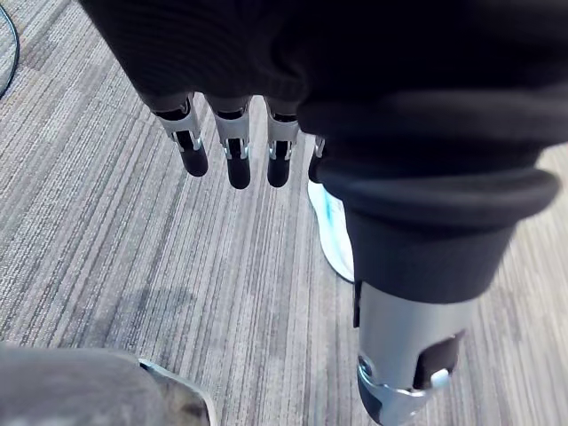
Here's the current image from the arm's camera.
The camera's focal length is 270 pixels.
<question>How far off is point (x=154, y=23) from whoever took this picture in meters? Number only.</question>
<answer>0.054</answer>
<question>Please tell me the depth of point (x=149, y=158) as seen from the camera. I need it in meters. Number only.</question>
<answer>0.415</answer>
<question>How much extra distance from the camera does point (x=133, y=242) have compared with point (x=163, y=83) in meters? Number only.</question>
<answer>0.294</answer>
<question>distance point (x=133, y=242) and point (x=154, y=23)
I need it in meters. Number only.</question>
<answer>0.370</answer>
